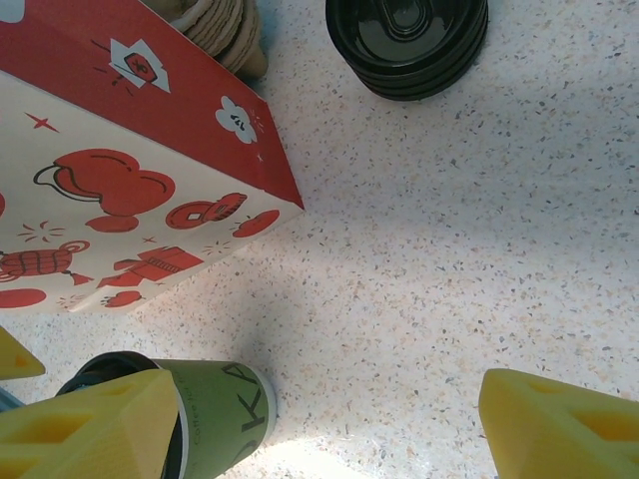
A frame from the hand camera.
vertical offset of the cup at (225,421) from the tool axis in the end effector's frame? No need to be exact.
0.11 metres down.
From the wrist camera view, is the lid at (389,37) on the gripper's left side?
nope
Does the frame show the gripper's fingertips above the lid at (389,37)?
Nope.
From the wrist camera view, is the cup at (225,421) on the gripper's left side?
yep
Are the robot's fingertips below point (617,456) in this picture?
Nope.
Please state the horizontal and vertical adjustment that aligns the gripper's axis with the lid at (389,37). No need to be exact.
0.04 metres right; 0.08 metres up.
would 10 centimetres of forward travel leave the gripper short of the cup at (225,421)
nope
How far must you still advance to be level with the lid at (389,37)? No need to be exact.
Approx. 0.20 metres.
